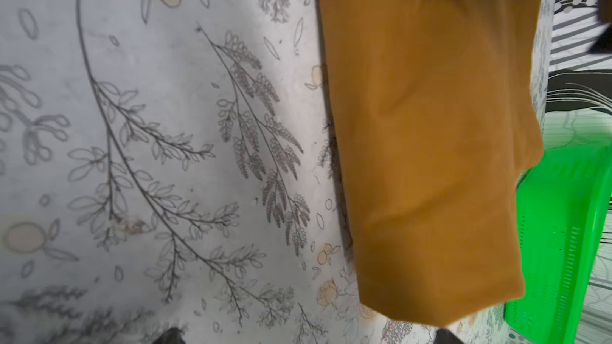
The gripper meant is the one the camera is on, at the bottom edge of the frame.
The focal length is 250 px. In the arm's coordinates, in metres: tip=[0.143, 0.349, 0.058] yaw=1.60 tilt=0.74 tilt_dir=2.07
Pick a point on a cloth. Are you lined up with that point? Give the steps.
Cloth: pixel (428, 39)
Spot straight below the gripper: (249, 289)
Gap right in the picture ≈ 0.073 m
Gap up in the picture ≈ 0.116 m
Picture right, in the arm's axes = (cos(yaw), sin(yaw)) = (cos(1.60), sin(1.60)) = (-0.029, 1.000)
Picture up, in the arm's axes = (-sin(yaw), cos(yaw)) = (-1.000, -0.029)
Move = gap right × picture right + gap up × picture up = 0.073 × (-0.029, 1.000) + 0.116 × (-1.000, -0.029) = (-0.118, 0.070) m
New position = tip + move = (0.143, 0.349) + (-0.118, 0.070) = (0.025, 0.419) m
Length of the move = √((-0.118)² + 0.070²) = 0.137 m
Lined up (within 0.02 m)? 0.137 ≥ 0.02, so no
